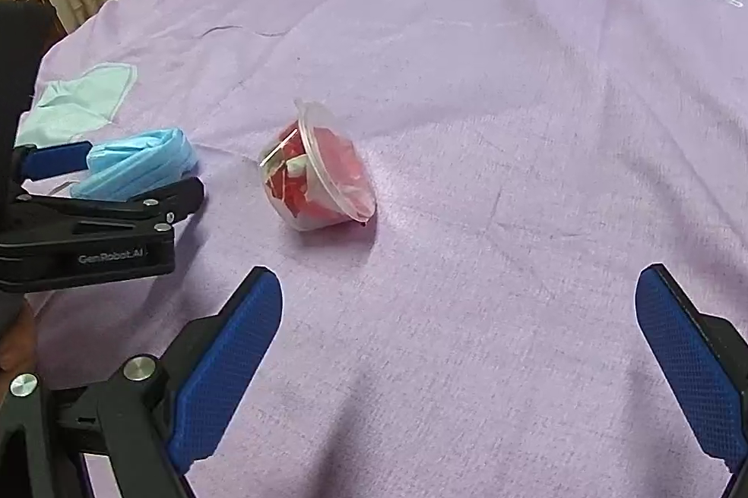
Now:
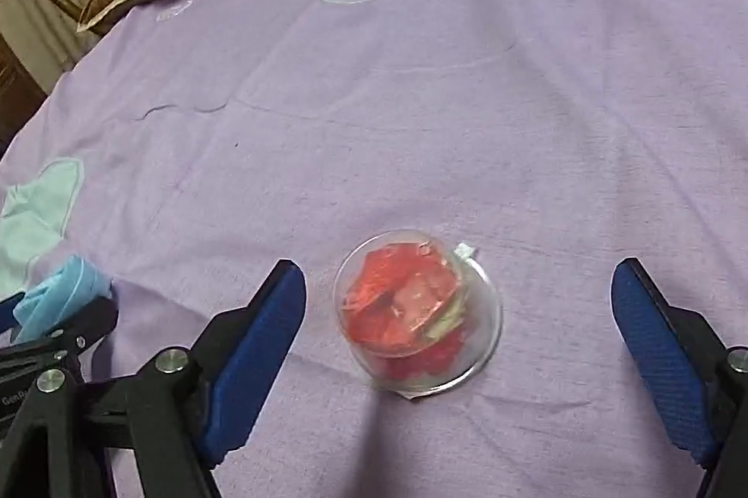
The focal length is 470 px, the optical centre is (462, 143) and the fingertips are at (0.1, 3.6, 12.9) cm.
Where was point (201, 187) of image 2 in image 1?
[263, 86]
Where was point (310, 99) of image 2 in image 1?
[365, 34]
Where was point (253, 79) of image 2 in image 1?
[312, 16]
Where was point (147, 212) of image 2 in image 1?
[207, 102]
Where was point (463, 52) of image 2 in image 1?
[493, 16]
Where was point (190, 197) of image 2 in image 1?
[252, 92]
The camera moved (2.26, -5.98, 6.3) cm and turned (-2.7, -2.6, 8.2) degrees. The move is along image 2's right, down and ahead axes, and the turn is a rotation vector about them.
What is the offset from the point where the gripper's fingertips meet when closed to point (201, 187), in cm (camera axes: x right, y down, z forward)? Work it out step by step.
Same point in image 1: (263, 86)
Lens distortion: too large to triangulate
Estimated depth: about 23.6 cm
Right of the camera: about -14.8 cm
Down from the camera: about 2.4 cm
Offset = (right, down, depth) - fingertips = (-14.8, 2.4, 23.6) - (0.1, 3.6, 12.9) = (-14.9, -1.2, 10.7) cm
Between the fingers? no
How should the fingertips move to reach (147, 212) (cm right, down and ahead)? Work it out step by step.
Same point in image 1: (207, 102)
Lens distortion: too large to triangulate
Estimated depth: about 23.2 cm
Right of the camera: about -18.8 cm
Down from the camera: about 4.1 cm
Offset = (right, down, depth) - fingertips = (-18.8, 4.1, 23.2) - (0.1, 3.6, 12.9) = (-18.9, 0.5, 10.3) cm
Between the fingers? no
